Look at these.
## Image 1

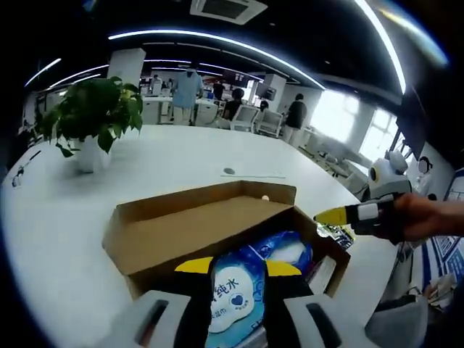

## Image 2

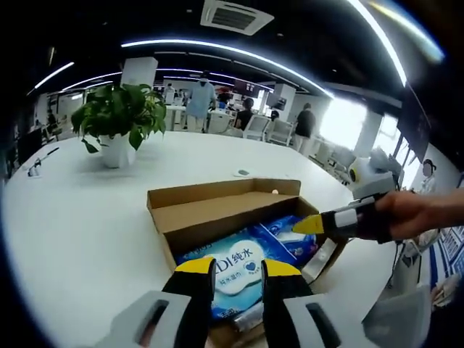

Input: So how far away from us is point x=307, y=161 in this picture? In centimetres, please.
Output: 103.3
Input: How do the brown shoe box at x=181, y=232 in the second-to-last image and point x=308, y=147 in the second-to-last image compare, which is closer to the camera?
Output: brown shoe box at x=181, y=232 in the second-to-last image
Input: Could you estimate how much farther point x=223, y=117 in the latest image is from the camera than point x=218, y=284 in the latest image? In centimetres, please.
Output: 261.1
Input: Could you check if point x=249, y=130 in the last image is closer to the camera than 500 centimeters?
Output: Yep.
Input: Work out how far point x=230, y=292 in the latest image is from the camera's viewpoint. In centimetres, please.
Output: 16.9
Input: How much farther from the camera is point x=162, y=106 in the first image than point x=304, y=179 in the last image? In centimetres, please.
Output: 189.1
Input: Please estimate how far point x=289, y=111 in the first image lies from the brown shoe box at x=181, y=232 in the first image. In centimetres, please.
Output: 352.9
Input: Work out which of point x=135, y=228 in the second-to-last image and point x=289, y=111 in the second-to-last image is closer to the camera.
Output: point x=135, y=228 in the second-to-last image
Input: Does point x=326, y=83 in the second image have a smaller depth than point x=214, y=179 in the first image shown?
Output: Nope.
